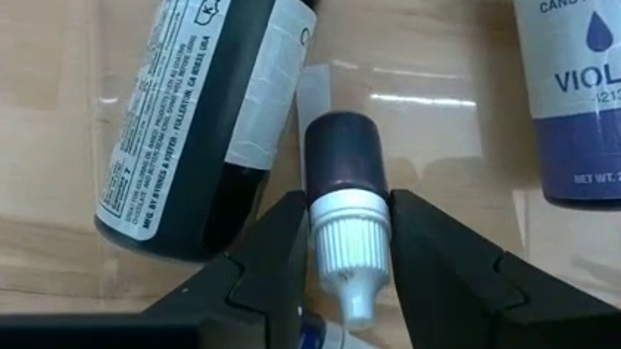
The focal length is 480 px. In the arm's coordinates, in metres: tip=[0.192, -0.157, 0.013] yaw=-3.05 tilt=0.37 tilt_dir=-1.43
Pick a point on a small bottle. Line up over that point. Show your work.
Small bottle: pixel (345, 205)
Going straight down, the gripper lands at: (357, 217)
Offset right in the image ~ -0.003 m
Offset up in the image ~ 0.004 m
Image right, in the arm's axes = (cos(yaw), sin(yaw)) = (cos(-3.05), sin(-3.05)) = (-0.996, -0.091)
Image up, in the arm's axes = (-sin(yaw), cos(yaw)) = (0.091, -0.996)
Move = offset right * image right + offset up * image up = -0.003 * (-0.996, -0.091) + 0.004 * (0.091, -0.996) = (0.003, -0.004) m
Goal = tip + move = (0.192, -0.157) + (0.003, -0.004) = (0.195, -0.161) m
Length of the move = sqrt(0.003**2 + (-0.004)**2) = 0.005 m
Lined up before moving (within 0.02 m)? 0.005 < 0.02, so yes
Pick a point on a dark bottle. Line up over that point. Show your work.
Dark bottle: pixel (219, 67)
Going straight down, the gripper lands at: (357, 217)
Offset right in the image ~ -0.026 m
Offset up in the image ~ 0.032 m
Image right, in the arm's axes = (cos(yaw), sin(yaw)) = (cos(-3.05), sin(-3.05)) = (-0.996, -0.091)
Image up, in the arm's axes = (-sin(yaw), cos(yaw)) = (0.091, -0.996)
Move = offset right * image right + offset up * image up = -0.026 * (-0.996, -0.091) + 0.032 * (0.091, -0.996) = (0.029, -0.030) m
Goal = tip + move = (0.192, -0.157) + (0.029, -0.030) = (0.221, -0.187) m
Length of the move = sqrt(0.029**2 + (-0.030)**2) = 0.042 m
Lined up before moving (within 0.02 m)? 0.042 >= 0.02, so no
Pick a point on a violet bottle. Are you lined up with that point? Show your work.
Violet bottle: pixel (605, 37)
Going straight down, the gripper lands at: (357, 217)
Offset right in the image ~ 0.054 m
Offset up in the image ~ 0.039 m
Image right, in the arm's axes = (cos(yaw), sin(yaw)) = (cos(-3.05), sin(-3.05)) = (-0.996, -0.091)
Image up, in the arm's axes = (-sin(yaw), cos(yaw)) = (0.091, -0.996)
Move = offset right * image right + offset up * image up = 0.054 * (-0.996, -0.091) + 0.039 * (0.091, -0.996) = (-0.050, -0.044) m
Goal = tip + move = (0.192, -0.157) + (-0.050, -0.044) = (0.142, -0.201) m
Length of the move = sqrt((-0.050)**2 + (-0.044)**2) = 0.067 m
Lined up (within 0.02 m)? 0.067 >= 0.02, so no
